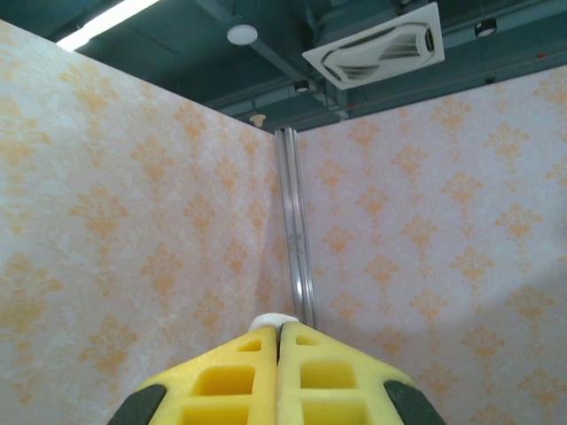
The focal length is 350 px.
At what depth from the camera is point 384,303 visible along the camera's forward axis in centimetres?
61.1

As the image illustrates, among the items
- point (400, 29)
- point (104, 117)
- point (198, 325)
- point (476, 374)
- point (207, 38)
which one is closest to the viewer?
point (104, 117)

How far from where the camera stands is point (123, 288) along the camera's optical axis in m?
0.34

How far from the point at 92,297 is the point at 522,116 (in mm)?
614

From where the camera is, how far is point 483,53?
311.1cm

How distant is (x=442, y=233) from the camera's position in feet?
1.87

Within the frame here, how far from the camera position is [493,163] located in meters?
0.54

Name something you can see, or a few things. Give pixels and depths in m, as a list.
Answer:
- dark ceiling (177, 53): 3.681 m
- white vent (376, 49): 2.678 m
- lit strip light (106, 19): 1.836 m

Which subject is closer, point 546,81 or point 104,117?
point 104,117

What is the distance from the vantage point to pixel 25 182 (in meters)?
0.27

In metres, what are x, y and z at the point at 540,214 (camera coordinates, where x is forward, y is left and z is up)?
(0.511, -0.387, -0.002)

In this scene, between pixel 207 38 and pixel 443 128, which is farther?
pixel 207 38

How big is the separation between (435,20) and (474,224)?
2.44m

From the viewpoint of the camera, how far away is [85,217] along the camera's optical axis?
0.31m

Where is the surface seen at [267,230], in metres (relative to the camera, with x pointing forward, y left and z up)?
(0.603, 0.021, -0.030)

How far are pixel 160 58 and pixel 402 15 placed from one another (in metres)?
2.55

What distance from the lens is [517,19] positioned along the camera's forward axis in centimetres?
285.5

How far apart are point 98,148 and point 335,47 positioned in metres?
2.65
